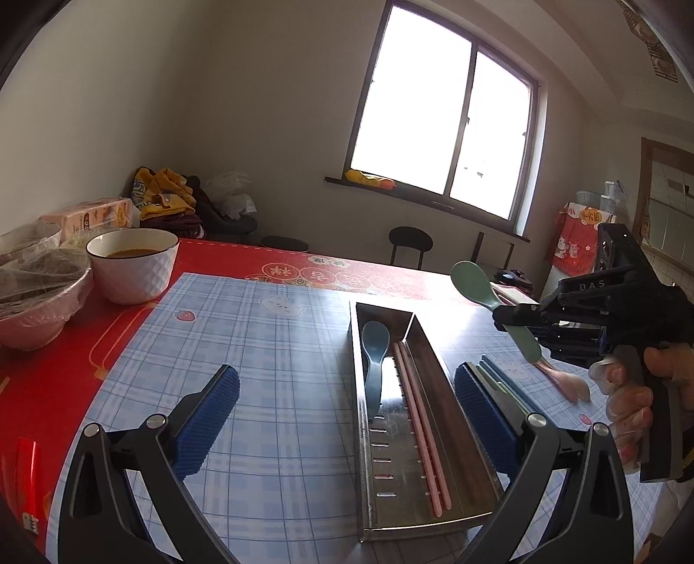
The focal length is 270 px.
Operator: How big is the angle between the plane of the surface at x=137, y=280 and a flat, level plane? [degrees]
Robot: 76 deg
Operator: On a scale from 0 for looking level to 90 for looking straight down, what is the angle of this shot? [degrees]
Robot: 20 deg
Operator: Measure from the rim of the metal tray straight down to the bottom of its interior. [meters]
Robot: 0.04m
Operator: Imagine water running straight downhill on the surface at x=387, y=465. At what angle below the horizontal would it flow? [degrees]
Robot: 1 deg
